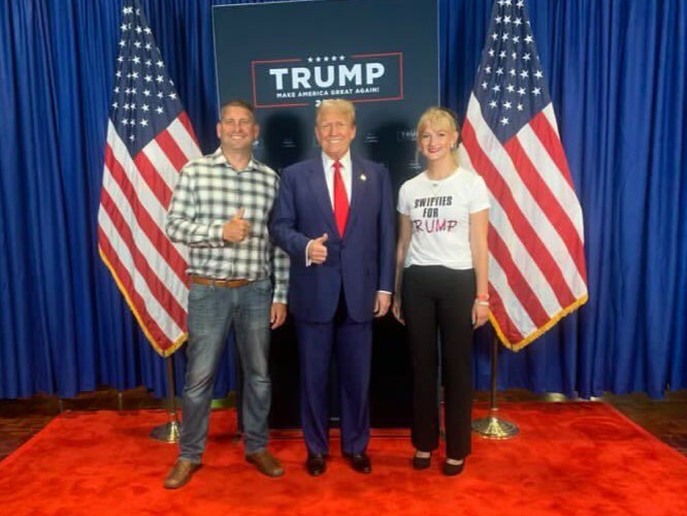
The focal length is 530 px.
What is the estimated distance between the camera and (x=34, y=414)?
3.36 meters

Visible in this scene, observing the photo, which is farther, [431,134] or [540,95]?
[540,95]

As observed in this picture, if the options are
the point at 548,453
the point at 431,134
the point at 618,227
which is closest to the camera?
the point at 431,134

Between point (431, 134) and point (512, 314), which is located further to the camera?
point (512, 314)

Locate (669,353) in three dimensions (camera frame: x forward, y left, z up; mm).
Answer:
(3193, -1975, -577)

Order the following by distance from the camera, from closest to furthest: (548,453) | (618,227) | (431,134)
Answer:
(431,134) < (548,453) < (618,227)

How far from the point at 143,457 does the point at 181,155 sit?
1576 millimetres

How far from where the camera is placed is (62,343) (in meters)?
3.31

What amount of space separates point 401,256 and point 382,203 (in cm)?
28

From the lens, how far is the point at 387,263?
7.60 ft

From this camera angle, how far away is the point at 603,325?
315 centimetres

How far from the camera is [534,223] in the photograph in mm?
2734

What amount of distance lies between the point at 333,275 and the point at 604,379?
2.02m

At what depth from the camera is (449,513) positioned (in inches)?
82.7

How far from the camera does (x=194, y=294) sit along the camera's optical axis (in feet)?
7.63

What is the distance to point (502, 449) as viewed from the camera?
8.77ft

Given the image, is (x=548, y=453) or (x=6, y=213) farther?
(x=6, y=213)

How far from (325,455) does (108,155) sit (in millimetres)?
1921

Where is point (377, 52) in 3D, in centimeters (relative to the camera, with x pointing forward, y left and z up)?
(269, -17, 105)

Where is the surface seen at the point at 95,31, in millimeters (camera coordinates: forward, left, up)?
(3137, 1474, 1345)

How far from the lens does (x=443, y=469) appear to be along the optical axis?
7.98 feet

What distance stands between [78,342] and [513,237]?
270cm

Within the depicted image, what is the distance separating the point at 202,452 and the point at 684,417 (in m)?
2.75
